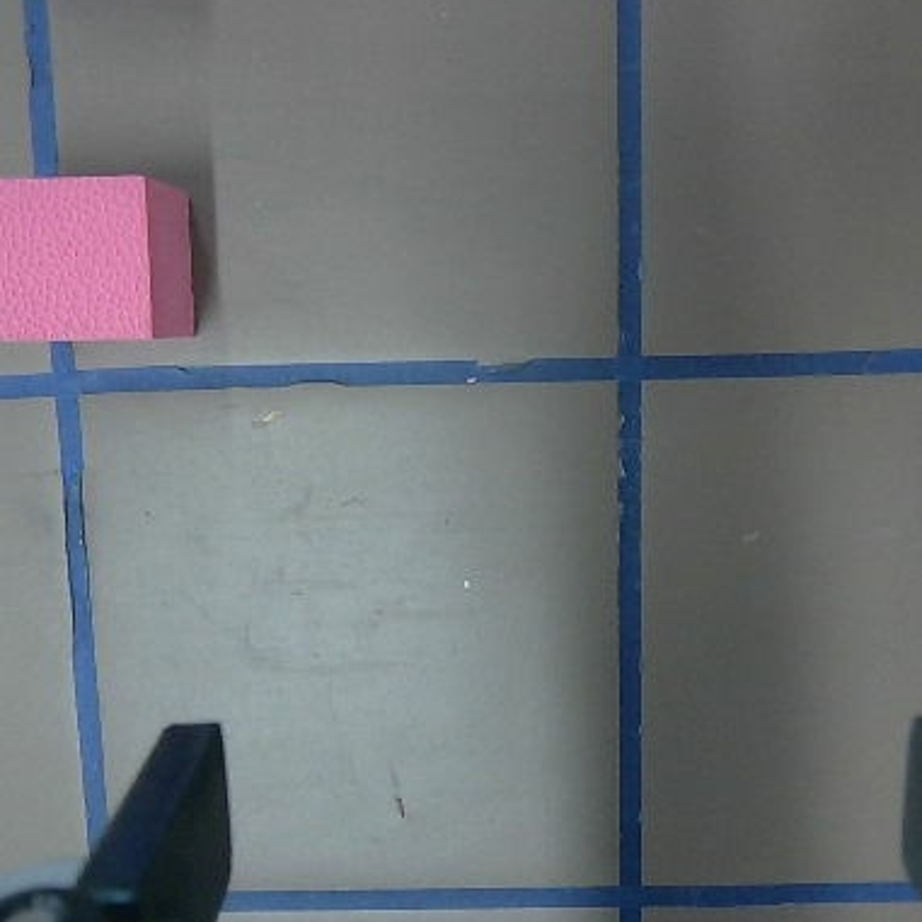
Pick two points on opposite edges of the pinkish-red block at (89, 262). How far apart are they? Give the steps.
Physical size: about 6.0 cm
Edge pixels: (86, 176), (92, 341)
Apparent size = sqrt((92 - 86)^2 + (341 - 176)^2) = 165 px
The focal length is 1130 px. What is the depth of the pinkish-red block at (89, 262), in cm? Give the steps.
Distance = focal length * physical size / apparent size = 1130 * 6.0 / 165 = 41.1 cm
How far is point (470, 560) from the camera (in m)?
0.49
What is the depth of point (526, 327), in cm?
47.5
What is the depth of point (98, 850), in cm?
11.3
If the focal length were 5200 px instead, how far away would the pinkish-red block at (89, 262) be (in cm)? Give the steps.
Distance = focal length * physical size / apparent size = 5200 * 6.0 / 165 = 189.1 cm
